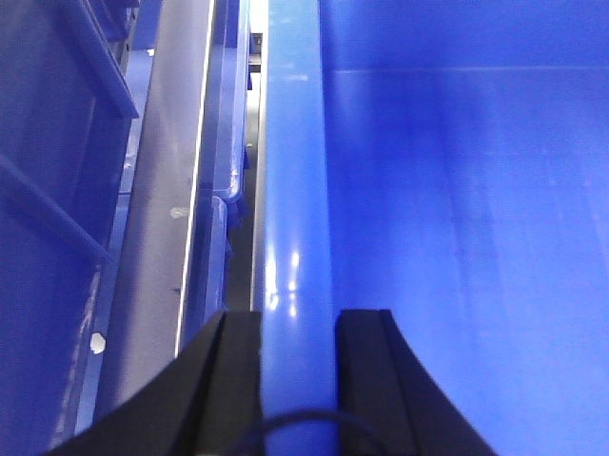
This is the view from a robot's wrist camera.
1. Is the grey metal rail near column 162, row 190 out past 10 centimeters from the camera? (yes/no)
yes
